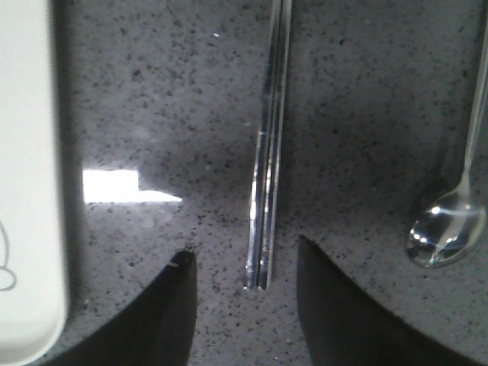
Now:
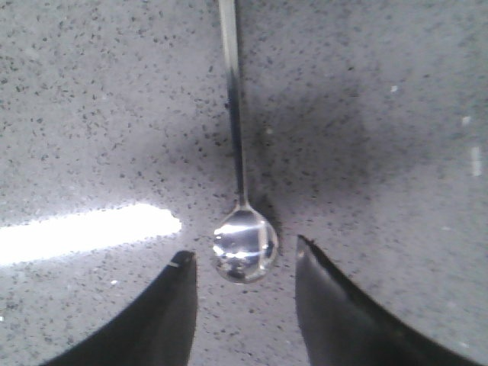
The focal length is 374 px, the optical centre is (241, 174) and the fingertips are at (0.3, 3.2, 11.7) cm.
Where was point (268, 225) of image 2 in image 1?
[474, 214]
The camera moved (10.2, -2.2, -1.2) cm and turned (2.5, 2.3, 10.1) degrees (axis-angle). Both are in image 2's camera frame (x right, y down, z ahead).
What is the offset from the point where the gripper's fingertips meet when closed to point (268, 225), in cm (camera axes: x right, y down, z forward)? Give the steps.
Match in image 1: (474, 214)
Lens distortion: small
Corrected for the turn = (474, 214) rotated by (-2.5, -2.3, -10.1) degrees = (459, 190)
Shift in x = 459 − 268 = 191 px
Pixels from centre = 459 − 241 = 218 px
Depth = (focal length × move right − pixels from centre × move ahead) ÷ shift = (374 × 10.2 − 218 × (-1.2)) ÷ 191 = (3814.8 − (-261.6)) ÷ 191 = 4076.4 ÷ 191 = 21.3 cm
Right of the camera = (x − centre x) × depth ÷ focal length = (268 − 241) × 21.3 ÷ 374 = 1.5 cm
Down from the camera = (y − centre y) × depth ÷ focal length = (225 − 174) × 21.3 ÷ 374 = 2.9 cm
Offset = (right, down, depth) − fingertips = (1.5, 2.9, 21.3) − (0.3, 3.2, 11.7) = (1.2, -0.3, 9.6) cm
Would the fingertips close on that exact spot? no
